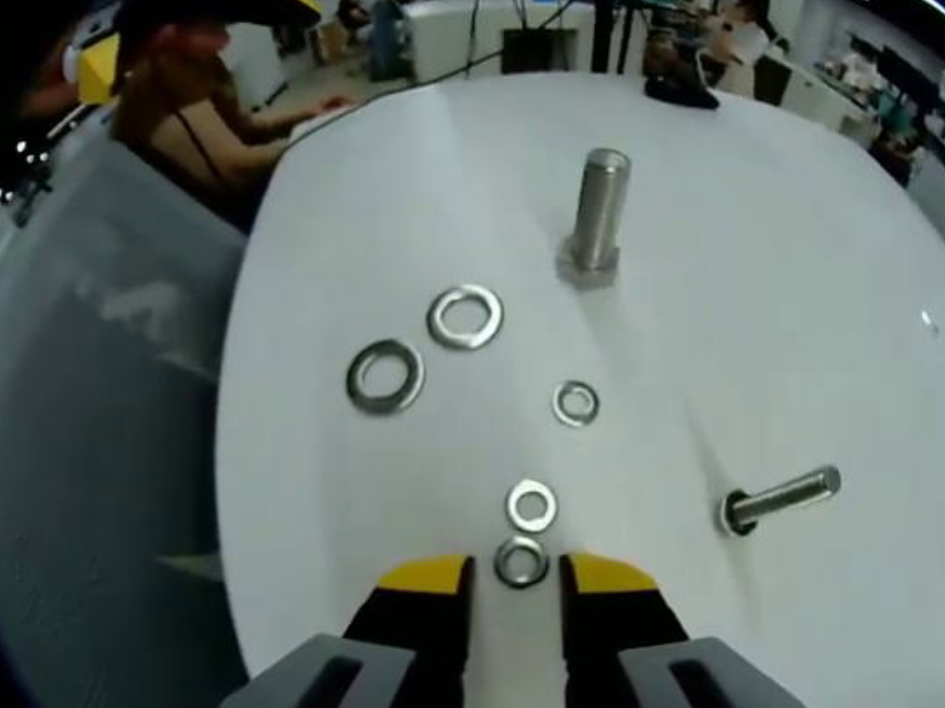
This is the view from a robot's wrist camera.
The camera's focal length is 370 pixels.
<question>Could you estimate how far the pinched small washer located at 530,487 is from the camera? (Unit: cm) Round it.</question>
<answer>Looks like 13 centimeters.</answer>
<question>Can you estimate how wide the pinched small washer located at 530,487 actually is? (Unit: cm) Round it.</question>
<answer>Looks like 2 centimeters.</answer>
